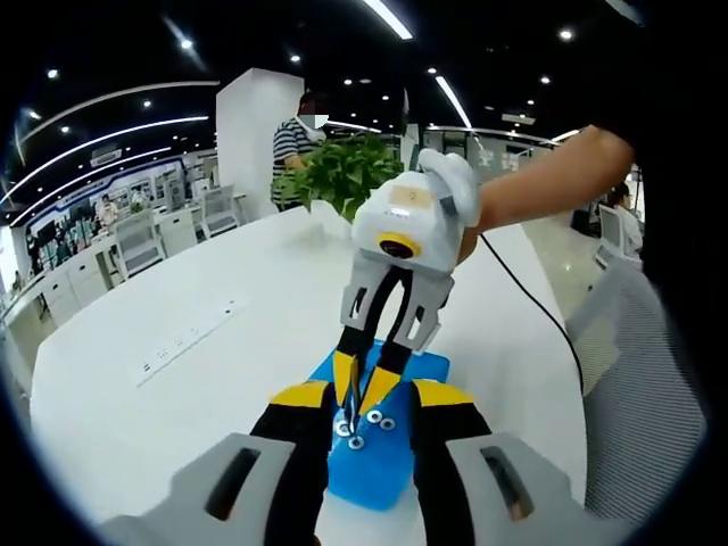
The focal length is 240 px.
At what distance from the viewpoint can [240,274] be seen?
1.784 ft

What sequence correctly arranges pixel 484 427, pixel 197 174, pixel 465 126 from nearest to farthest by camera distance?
pixel 484 427 < pixel 197 174 < pixel 465 126

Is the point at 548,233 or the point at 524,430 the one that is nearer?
the point at 524,430

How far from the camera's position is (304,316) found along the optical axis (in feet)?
1.283

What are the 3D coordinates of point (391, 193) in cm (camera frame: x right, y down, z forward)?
(1.4, -4.9, 13.9)

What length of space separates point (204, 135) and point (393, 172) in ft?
18.103

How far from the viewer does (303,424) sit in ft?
0.231

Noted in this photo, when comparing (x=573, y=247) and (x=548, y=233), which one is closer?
(x=573, y=247)

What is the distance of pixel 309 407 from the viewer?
0.080 metres

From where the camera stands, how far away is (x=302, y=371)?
0.933 feet

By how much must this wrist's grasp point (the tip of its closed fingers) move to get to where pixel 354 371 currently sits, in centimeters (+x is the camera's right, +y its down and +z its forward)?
(-1.5, 1.7, 6.3)

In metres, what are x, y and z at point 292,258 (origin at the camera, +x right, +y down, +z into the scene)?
(-0.204, -0.043, 0.621)

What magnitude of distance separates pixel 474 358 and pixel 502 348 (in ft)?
0.171

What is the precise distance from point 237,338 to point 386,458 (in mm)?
286

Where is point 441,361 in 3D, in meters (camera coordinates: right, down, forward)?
(0.075, 0.089, 0.230)

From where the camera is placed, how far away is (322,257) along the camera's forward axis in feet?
2.020

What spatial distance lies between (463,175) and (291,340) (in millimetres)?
313

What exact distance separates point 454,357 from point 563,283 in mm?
2599

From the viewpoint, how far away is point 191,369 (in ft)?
0.863

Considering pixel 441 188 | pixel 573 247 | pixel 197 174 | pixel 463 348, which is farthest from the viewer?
pixel 197 174

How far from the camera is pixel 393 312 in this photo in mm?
400

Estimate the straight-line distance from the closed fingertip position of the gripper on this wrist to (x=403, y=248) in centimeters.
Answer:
8.2

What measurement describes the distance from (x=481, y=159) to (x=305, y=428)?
662.4cm

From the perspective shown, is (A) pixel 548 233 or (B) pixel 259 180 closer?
(B) pixel 259 180

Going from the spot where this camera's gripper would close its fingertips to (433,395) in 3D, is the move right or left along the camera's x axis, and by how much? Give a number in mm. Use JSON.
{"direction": "right", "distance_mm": 23}

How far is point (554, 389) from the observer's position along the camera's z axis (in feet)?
0.710

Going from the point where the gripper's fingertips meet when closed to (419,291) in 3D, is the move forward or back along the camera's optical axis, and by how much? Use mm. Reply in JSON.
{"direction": "forward", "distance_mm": 68}
